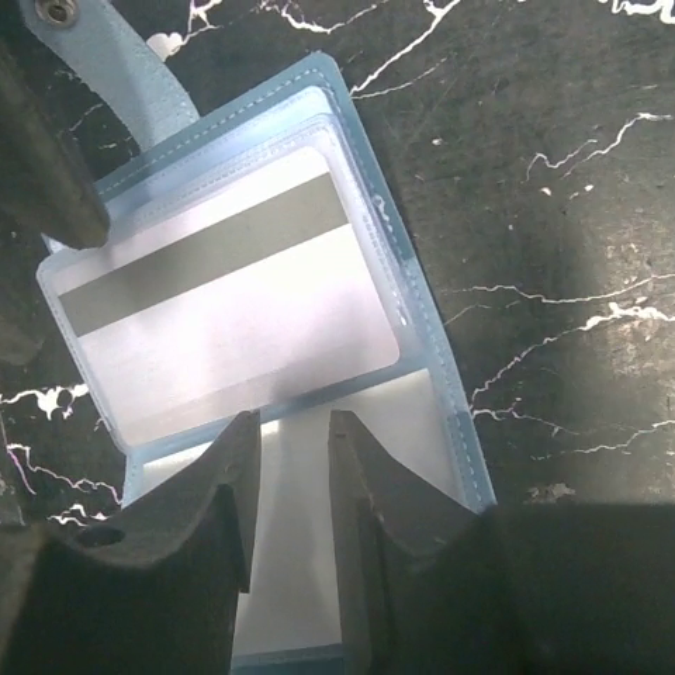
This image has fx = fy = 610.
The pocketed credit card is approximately 6cm in width.
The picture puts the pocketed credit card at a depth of 16cm.
